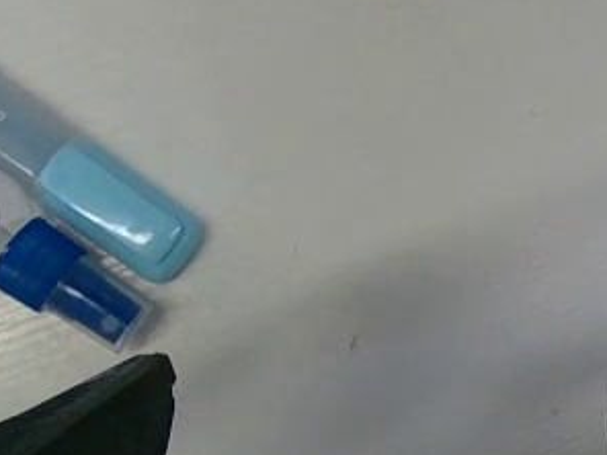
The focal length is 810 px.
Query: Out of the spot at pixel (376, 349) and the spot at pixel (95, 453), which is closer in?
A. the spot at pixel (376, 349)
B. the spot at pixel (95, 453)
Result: B.
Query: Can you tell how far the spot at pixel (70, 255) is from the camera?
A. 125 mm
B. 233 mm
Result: B.
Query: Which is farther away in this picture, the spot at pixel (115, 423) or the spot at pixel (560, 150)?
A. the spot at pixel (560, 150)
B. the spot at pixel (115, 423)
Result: A.
